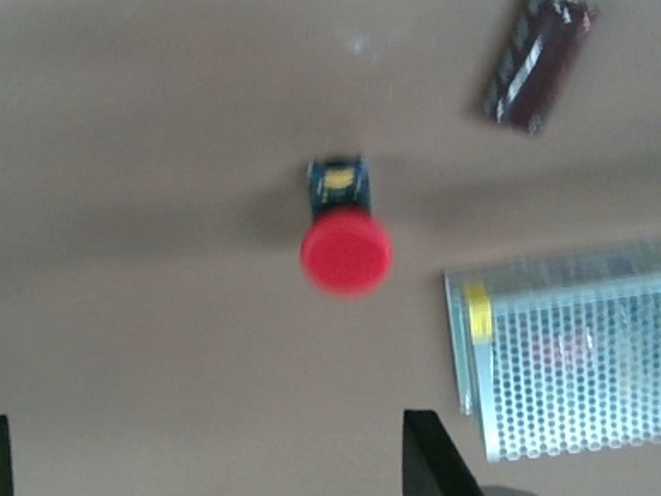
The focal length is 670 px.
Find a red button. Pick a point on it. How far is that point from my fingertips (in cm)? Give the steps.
Where the fingertips would meet: pixel (210, 427), depth ≈ 16.4 cm
Red button: pixel (346, 247), depth ≈ 28.7 cm
Ahead = object depth - fingertip depth = 28.7 - 16.4 = 12.3 cm
Right of the fingertips ≈ 5.1 cm
Down from the fingertips ≈ -3.2 cm
Total distance = sqrt(ahead^2 + right^2 + down^2) = sqrt(12.3^2 + 5.1^2 + (-3.2)^2) = 13.7 cm
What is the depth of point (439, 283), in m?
0.369
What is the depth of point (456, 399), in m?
0.398
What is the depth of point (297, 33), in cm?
32.1
